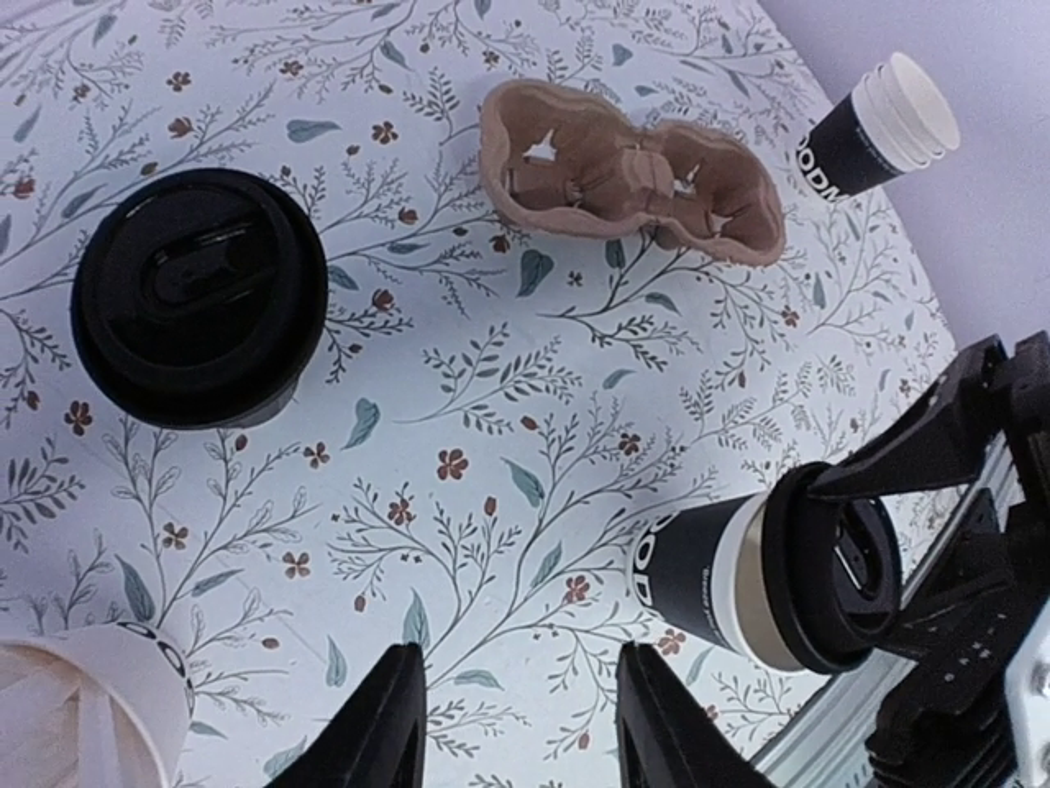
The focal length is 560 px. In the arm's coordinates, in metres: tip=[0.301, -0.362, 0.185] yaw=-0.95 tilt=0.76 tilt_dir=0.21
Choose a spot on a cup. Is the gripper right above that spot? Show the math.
Cup: pixel (199, 307)
Where the gripper would land: (392, 573)
Gap right in the image ≈ -0.077 m
Gap up in the image ≈ 0.085 m
Image right, in the arm's axes = (cos(yaw), sin(yaw)) = (cos(-0.95), sin(-0.95)) = (0.582, -0.813)
Image up, in the arm's axes = (-sin(yaw), cos(yaw)) = (0.813, 0.582)
Move = gap right · image right + gap up · image up = -0.077 · (0.582, -0.813) + 0.085 · (0.813, 0.582) = (0.024, 0.112) m
New position = tip + move = (0.301, -0.362) + (0.024, 0.112) = (0.325, -0.250) m
Distance to move = √(0.024² + 0.112²) = 0.115 m
Lined up (within 0.02 m)? 0.115 ≥ 0.02, so no
